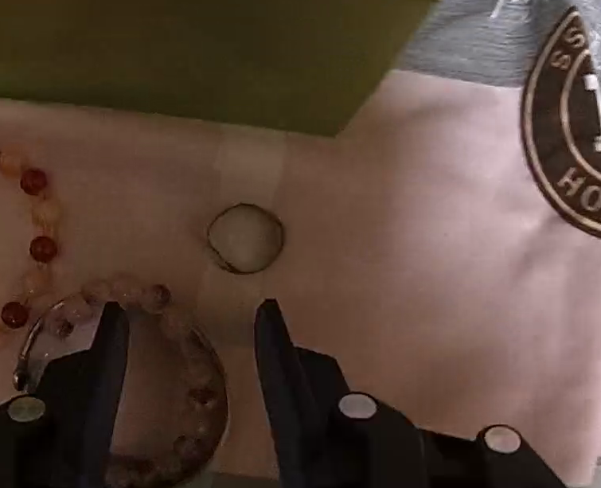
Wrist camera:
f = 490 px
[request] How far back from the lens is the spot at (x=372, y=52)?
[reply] 9.6 centimetres.
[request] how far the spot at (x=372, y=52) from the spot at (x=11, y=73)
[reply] 9.2 centimetres.
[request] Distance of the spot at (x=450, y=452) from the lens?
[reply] 8.0 centimetres.
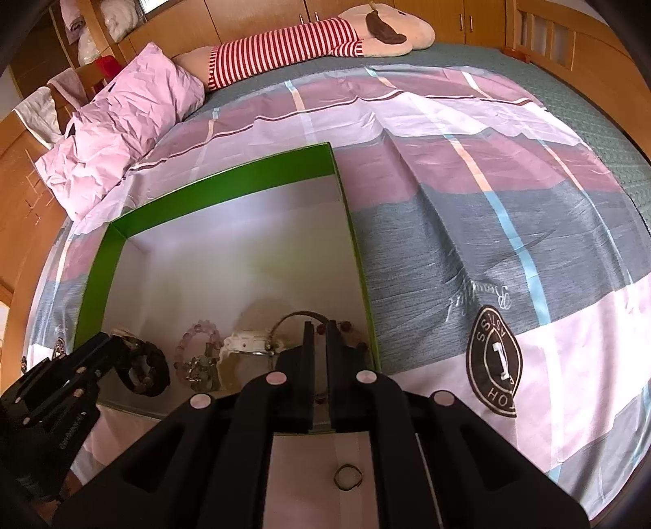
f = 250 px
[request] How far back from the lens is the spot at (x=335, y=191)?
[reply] 23.9 centimetres.
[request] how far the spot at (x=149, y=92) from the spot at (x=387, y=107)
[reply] 62.6 centimetres.
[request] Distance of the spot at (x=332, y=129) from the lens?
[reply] 34.0 centimetres.
